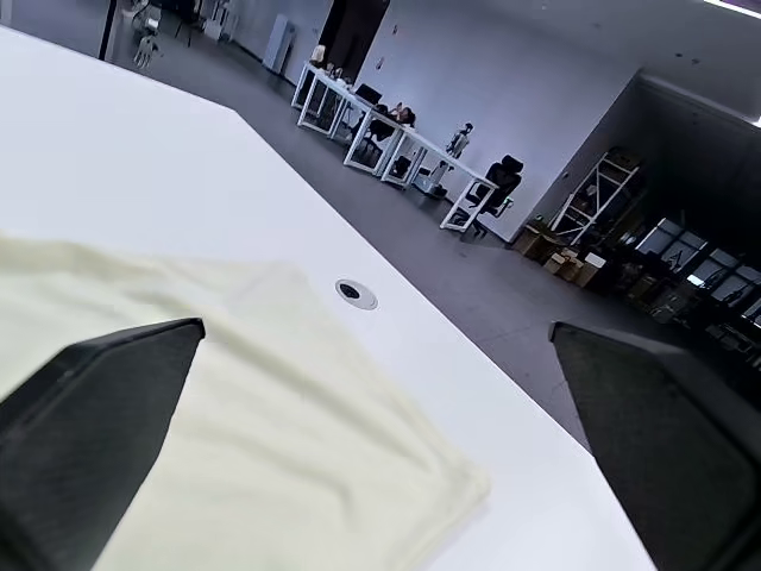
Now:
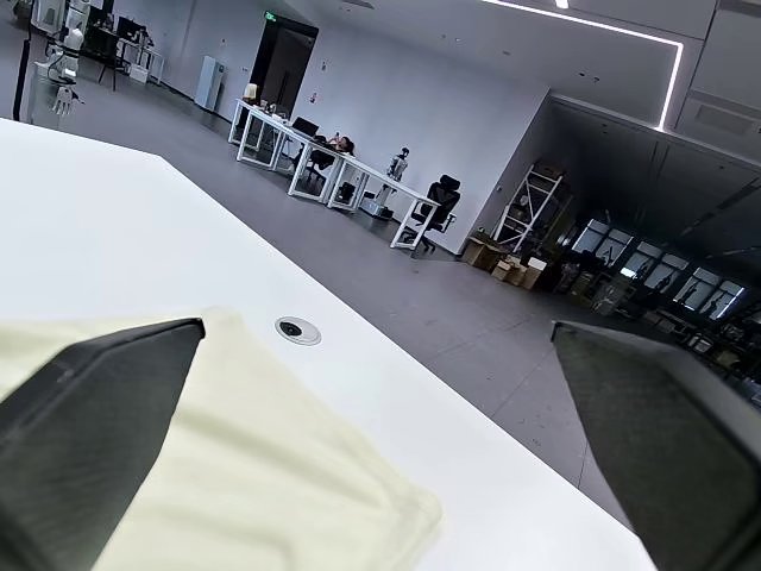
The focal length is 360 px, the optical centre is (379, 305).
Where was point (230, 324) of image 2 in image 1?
[294, 278]
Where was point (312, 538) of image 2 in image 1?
[367, 488]
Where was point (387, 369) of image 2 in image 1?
[440, 343]
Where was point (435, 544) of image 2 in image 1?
[483, 517]
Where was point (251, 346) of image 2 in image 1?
[315, 302]
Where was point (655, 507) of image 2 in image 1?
on the gripper
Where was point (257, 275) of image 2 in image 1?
[320, 236]
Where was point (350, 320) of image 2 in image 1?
[406, 291]
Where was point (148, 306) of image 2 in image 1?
[224, 252]
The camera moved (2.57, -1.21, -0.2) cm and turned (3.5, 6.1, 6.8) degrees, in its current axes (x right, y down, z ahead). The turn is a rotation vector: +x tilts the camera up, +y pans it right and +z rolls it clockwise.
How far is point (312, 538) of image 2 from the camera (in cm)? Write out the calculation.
Same point in image 1: (367, 488)
Lens distortion: small
With the camera's turn undone = (367, 488) rotated by (-3.5, -6.1, -6.8) degrees = (351, 520)
Parallax in x = 351 - 312 = 39 px
Pixels from centre = 351 - 379 = -28 px
Depth = (focal length * move right - pixels from centre * move ahead) / parallax = (360 * 2.57 - (-28) * (-0.2)) / 39 = (925.2 - 5.6) / 39 = 919.6 / 39 = 23.6 cm
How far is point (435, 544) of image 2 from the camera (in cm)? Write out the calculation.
Same point in image 1: (483, 517)
Lens distortion: small
With the camera's turn undone = (483, 517) rotated by (-3.5, -6.1, -6.8) degrees = (471, 529)
Parallax in x = 471 - 435 = 36 px
Pixels from centre = 471 - 379 = 92 px
Depth = (focal length * move right - pixels from centre * move ahead) / parallax = (360 * 2.57 - 92 * (-0.2)) / 36 = (925.2 - (-18.4)) / 36 = 943.6 / 36 = 26.2 cm
